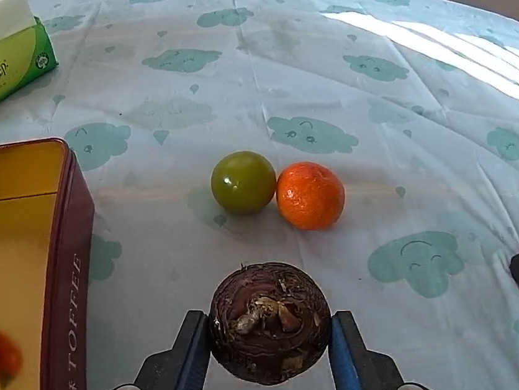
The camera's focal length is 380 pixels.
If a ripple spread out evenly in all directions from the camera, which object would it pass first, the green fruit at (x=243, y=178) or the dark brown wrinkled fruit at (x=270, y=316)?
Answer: The dark brown wrinkled fruit
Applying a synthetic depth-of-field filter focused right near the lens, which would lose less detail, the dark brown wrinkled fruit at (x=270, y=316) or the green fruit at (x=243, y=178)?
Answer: The dark brown wrinkled fruit
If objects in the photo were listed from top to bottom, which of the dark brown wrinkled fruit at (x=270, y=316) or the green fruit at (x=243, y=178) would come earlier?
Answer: The green fruit
